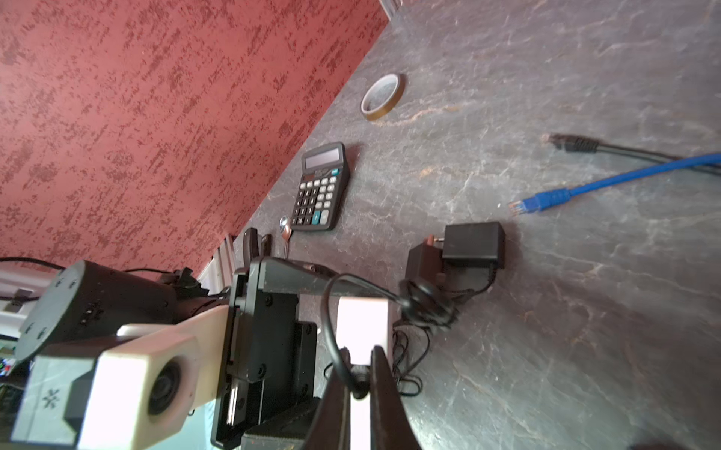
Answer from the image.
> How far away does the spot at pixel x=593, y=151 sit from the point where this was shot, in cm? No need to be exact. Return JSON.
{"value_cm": 22}
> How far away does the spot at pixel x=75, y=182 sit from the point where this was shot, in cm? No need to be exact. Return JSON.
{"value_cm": 51}
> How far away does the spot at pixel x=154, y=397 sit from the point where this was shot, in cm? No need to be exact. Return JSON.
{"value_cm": 10}
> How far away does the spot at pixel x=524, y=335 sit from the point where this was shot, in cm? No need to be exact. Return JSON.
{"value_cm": 20}
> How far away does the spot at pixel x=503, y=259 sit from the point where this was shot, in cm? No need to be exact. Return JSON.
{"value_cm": 23}
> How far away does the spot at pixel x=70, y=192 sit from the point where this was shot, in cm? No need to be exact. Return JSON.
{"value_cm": 51}
